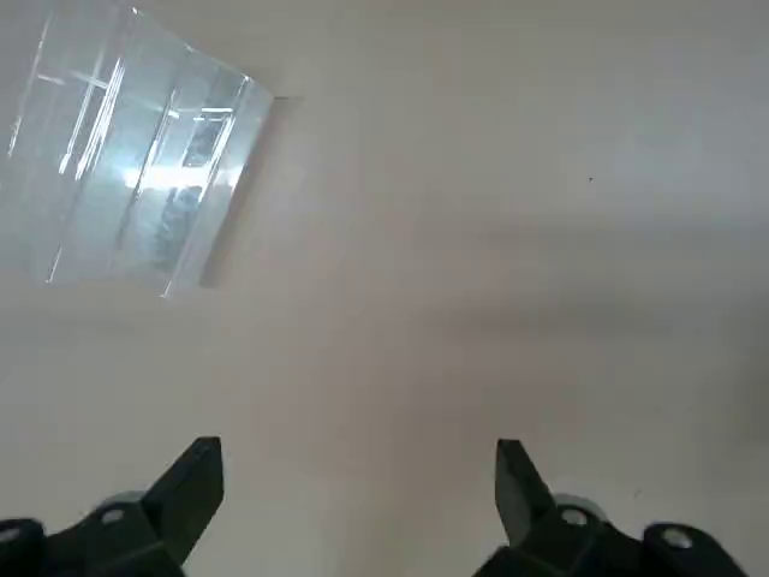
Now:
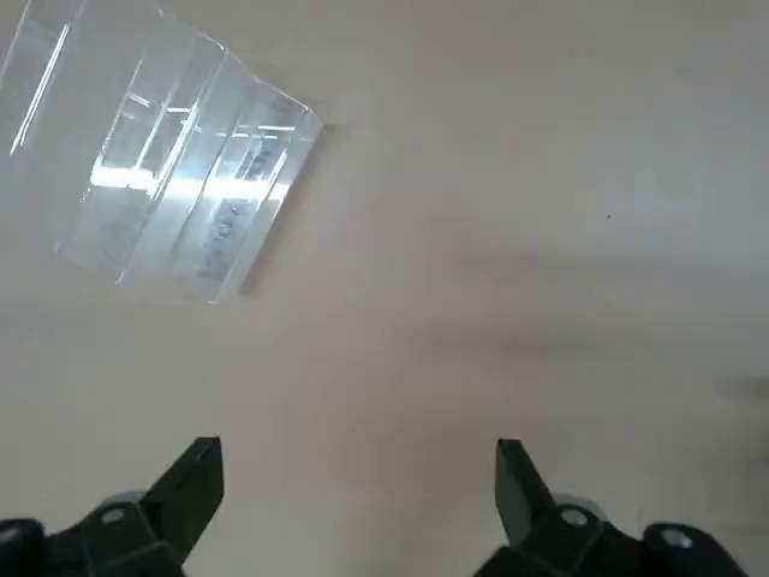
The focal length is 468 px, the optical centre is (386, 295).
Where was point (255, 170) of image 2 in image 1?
[197, 149]
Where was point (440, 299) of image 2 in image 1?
[410, 279]
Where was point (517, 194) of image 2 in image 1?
[486, 157]
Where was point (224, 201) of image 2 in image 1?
[167, 185]
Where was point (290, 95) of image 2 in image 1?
[229, 63]
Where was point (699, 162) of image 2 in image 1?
[687, 110]
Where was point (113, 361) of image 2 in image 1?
[66, 365]
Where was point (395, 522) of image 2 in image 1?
[379, 516]
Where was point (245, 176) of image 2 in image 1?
[186, 156]
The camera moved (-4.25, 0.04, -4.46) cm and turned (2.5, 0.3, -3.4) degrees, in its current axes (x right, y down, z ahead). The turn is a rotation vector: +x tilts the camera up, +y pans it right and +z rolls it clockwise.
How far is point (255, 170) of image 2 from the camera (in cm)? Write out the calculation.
Same point in image 1: (197, 149)
Lens distortion: small
Corrected for the turn = (197, 149) rotated by (-2.5, -0.3, 3.4) degrees = (205, 160)
Shift in x = 205 − 255 = -50 px
Pixels from centre = 205 − 386 = -181 px
Depth = (focal length × move right − pixels from centre × move ahead) ÷ shift = (468 × (-4.25) − (-181) × (-4.46)) ÷ (-50) = (-1989 − 807.26) ÷ (-50) = -2796.26 ÷ (-50) = 55.9 cm
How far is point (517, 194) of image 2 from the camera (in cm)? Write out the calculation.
Same point in image 1: (486, 157)
Lens distortion: small
Corrected for the turn = (486, 157) rotated by (-2.5, -0.3, 3.4) degrees = (490, 185)
Shift in x = 490 − 517 = -27 px
Pixels from centre = 490 − 386 = 104 px
Depth = (focal length × move right − pixels from centre × move ahead) ÷ shift = (468 × (-4.25) − 104 × (-4.46)) ÷ (-27) = (-1989 − (-463.84)) ÷ (-27) = -1525.16 ÷ (-27) = 56.5 cm
